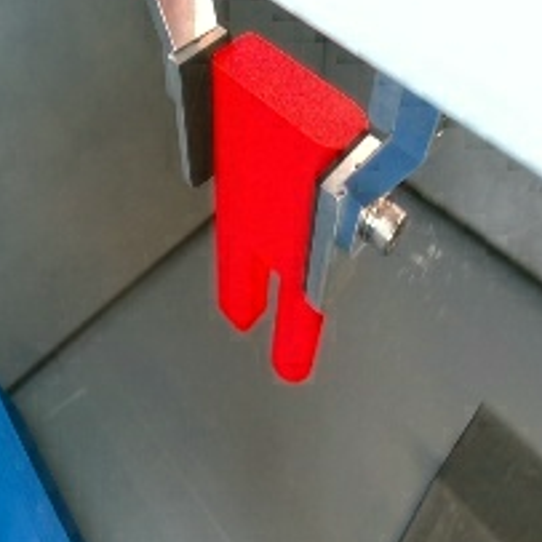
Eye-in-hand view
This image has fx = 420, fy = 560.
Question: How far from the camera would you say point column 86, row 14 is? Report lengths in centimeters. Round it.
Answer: Looks like 27 centimeters.

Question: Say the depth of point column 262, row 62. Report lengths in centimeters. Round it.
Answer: About 13 centimeters.

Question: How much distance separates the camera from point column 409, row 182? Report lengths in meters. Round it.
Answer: Point column 409, row 182 sits about 0.35 meters away.

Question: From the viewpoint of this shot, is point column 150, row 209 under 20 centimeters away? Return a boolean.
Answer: false

